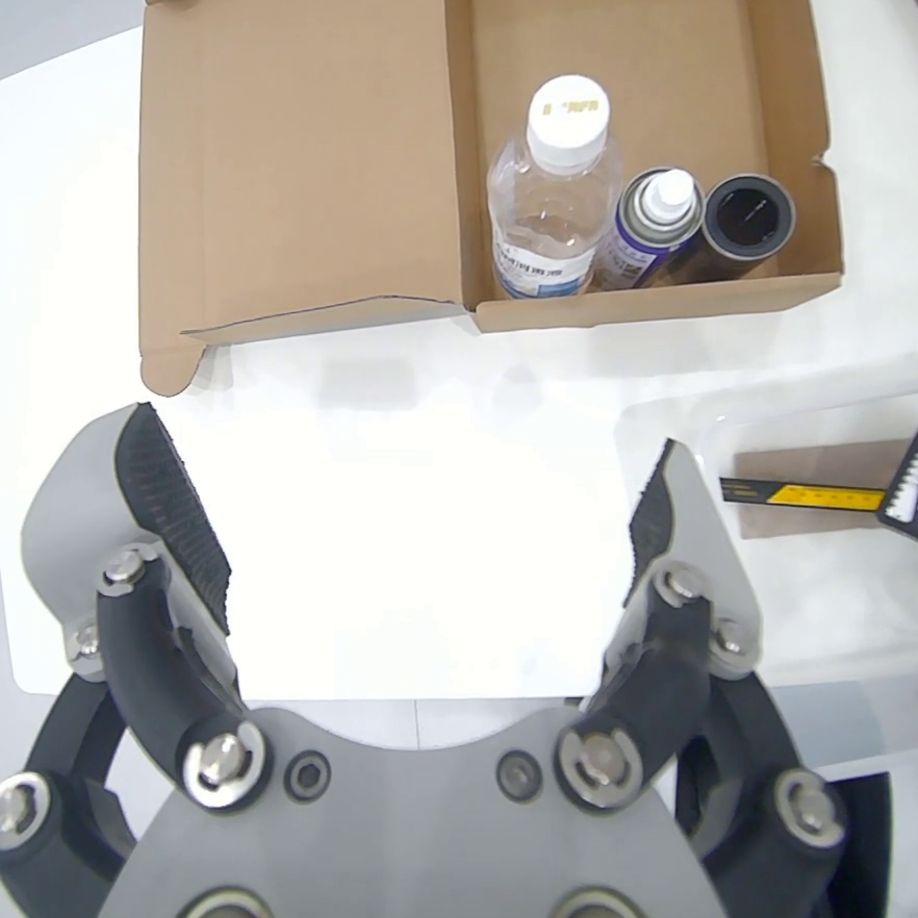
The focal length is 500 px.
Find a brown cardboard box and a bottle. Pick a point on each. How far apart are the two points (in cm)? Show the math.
Brown cardboard box: at (334, 94), depth ~ 34.2 cm
Bottle: at (556, 181), depth ~ 21.2 cm
Difference in the image plane ~ 17.6 cm
Depth difference = 34.2 - 21.2 = 13.0 cm
Total distance = sqrt(difference in the image plane**2 + depth difference**2) = sqrt(17.6**2 + 13.0**2) = 21.9 cm
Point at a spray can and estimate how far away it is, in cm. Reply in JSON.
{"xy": [658, 215], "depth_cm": 24.9}
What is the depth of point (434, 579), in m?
0.375
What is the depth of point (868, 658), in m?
0.320
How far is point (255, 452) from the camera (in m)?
0.403
